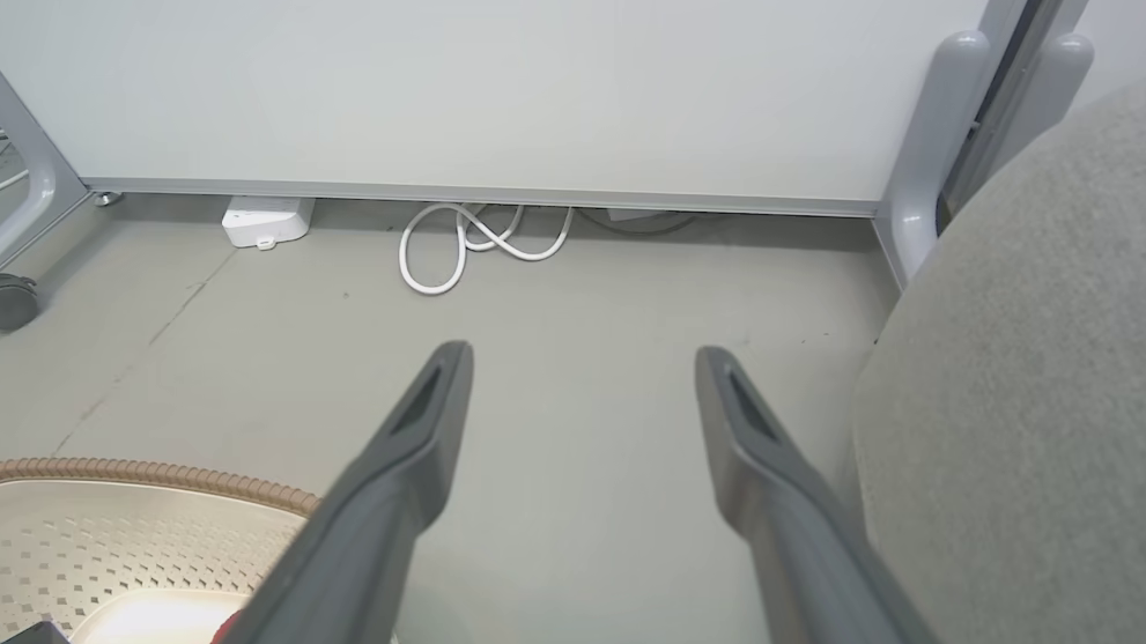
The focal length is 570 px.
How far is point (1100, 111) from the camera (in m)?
0.206
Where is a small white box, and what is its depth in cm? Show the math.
Pixel: (267, 222)
Edge pixels: (222, 222), (309, 225)
Size in pixels = √((309 - 222)² + (225 - 222)²) = 87 px
True size ≈ 9.9 cm
Distance from the camera = focal length × true size / size in pixels = 570 × 9.9 / 87 = 64.9 cm
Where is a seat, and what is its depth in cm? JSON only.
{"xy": [1124, 407], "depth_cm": 14.5}
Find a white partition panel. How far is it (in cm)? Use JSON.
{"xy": [430, 49], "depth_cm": 49.5}
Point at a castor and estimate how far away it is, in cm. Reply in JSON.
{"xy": [2, 301], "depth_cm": 58.7}
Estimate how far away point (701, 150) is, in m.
0.534
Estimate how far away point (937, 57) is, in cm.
44.2
